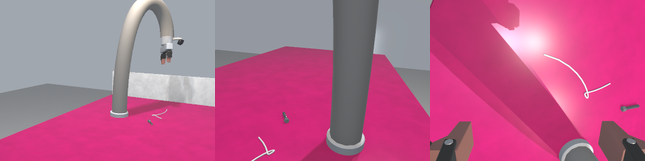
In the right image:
Which way is the bolt from the gripper, left or right? Right.
How far ahead along the tool axis is the bolt from the TCP? 303 millimeters.
